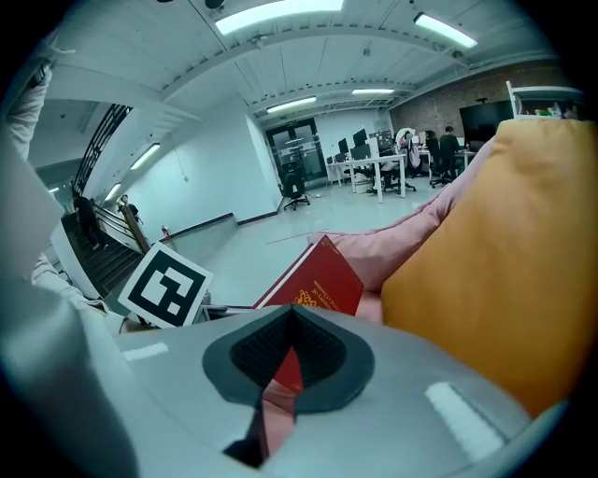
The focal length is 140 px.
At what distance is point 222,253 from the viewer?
207.1 centimetres

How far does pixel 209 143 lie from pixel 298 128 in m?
2.87

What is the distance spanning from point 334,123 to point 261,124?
2.37 m

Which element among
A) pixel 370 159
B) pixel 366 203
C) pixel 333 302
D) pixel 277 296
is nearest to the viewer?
pixel 277 296

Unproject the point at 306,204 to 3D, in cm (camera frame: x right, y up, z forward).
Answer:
(21.8, 74.2, 327.6)

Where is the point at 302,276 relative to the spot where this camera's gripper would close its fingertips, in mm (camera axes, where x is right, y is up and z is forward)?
(16, -16, 125)

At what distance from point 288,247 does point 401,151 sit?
2.64 m

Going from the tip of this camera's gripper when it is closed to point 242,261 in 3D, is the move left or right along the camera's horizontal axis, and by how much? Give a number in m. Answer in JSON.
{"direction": "left", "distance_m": 0.677}

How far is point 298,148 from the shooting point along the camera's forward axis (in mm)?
4287

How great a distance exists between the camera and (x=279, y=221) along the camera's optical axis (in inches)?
105.71

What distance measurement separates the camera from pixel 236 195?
304.1cm

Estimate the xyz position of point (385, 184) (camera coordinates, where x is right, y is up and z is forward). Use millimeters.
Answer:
(1995, 1169, 2763)

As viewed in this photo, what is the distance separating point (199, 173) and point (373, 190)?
3.96m

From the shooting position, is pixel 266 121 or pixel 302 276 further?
pixel 266 121

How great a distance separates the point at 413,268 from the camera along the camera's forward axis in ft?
0.74

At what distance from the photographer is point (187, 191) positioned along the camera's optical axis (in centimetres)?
296.7

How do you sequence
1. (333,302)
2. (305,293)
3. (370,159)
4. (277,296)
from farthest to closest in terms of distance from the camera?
1. (370,159)
2. (333,302)
3. (305,293)
4. (277,296)

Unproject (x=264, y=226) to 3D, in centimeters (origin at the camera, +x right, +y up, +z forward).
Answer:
(-61.8, 19.1, 268.3)

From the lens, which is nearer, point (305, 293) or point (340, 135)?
point (305, 293)

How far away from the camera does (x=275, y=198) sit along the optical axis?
11.475 ft

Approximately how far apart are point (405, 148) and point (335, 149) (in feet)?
8.81

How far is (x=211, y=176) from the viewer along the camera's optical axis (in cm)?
284.2

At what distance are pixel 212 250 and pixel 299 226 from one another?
1.52 metres

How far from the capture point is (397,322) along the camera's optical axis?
0.631ft

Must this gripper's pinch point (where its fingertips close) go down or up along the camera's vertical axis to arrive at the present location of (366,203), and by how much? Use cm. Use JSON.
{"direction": "up", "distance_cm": 64.7}

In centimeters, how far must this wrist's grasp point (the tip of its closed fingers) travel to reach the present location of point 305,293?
12.4

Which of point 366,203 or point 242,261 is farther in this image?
point 366,203
